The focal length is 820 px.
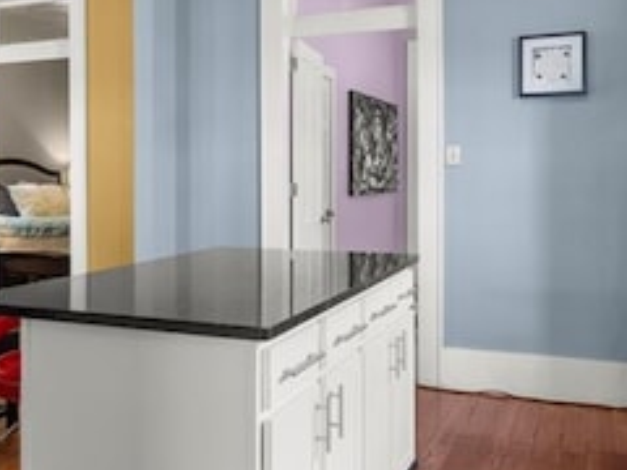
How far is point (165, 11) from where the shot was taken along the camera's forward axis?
4780mm

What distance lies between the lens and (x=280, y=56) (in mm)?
4758

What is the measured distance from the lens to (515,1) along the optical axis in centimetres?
434

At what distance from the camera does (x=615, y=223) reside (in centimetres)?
428

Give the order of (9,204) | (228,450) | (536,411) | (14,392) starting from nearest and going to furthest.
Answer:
(228,450) < (14,392) < (536,411) < (9,204)

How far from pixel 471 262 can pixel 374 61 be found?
2949mm

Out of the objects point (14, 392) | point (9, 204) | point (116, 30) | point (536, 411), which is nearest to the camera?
point (14, 392)

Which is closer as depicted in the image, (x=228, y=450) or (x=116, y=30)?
(x=228, y=450)

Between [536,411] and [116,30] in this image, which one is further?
[116,30]

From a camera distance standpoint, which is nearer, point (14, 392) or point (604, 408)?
point (14, 392)

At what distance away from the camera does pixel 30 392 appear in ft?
6.06

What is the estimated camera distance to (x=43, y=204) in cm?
678

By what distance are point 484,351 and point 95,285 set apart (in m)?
2.83

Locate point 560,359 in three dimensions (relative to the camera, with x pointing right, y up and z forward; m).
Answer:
(1.19, -0.60, 4.40)

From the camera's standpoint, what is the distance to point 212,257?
2.84 meters

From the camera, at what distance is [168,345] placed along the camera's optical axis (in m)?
1.71

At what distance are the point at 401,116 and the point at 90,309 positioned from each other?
6.12 m

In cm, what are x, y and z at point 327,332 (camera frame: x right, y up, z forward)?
(2, -24, 206)

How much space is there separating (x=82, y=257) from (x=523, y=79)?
9.60 ft

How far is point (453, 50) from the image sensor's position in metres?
4.45

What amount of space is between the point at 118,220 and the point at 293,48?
1.58 metres

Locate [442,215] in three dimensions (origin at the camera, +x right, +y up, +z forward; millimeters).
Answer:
(654, 115, 4507)

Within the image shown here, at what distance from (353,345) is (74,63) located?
12.1ft
